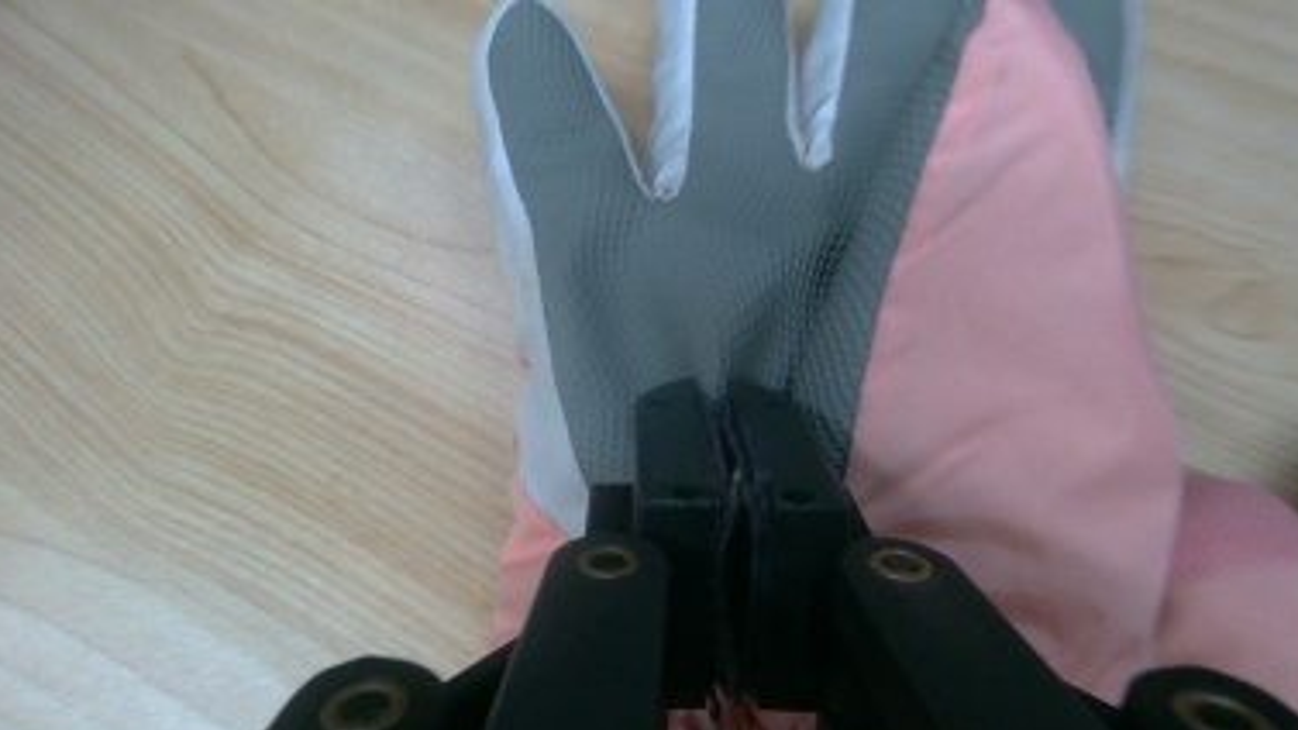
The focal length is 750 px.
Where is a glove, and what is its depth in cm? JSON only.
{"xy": [852, 249], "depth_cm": 12.8}
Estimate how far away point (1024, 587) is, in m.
0.097
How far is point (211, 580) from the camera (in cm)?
13.5
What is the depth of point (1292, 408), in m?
0.140
